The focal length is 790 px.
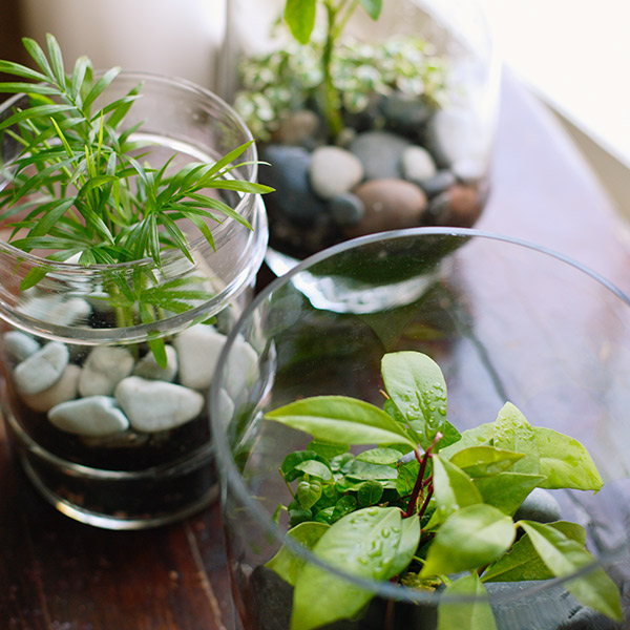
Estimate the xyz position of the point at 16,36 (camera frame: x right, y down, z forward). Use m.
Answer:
(-0.26, -0.24, 0.69)

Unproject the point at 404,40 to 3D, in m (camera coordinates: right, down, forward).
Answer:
(0.08, -0.26, 0.75)

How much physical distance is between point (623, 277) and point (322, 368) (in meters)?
0.36

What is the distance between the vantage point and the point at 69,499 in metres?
0.55

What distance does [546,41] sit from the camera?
3.37 ft

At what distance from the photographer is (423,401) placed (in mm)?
385

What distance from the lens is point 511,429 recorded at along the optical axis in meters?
0.38

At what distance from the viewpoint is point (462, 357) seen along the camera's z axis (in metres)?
0.52

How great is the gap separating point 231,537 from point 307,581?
3.5 inches

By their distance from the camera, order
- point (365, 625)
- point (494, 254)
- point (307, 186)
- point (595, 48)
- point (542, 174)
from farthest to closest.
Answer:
1. point (595, 48)
2. point (542, 174)
3. point (307, 186)
4. point (494, 254)
5. point (365, 625)

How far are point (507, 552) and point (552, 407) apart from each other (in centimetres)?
17

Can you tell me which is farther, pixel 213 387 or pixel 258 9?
pixel 258 9

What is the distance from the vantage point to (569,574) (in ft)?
0.98

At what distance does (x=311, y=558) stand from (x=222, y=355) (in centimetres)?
11

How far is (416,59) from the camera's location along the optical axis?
2.37 ft

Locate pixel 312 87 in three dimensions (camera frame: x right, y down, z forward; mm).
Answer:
(-2, -203, 707)

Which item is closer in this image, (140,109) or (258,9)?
(140,109)

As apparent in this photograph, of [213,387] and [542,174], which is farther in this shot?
[542,174]

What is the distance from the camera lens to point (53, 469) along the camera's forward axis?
54 centimetres

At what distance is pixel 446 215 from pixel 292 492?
1.08ft

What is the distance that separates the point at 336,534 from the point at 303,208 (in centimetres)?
36

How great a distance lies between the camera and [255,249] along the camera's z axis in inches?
19.7

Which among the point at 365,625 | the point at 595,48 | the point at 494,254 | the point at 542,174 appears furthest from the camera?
the point at 595,48
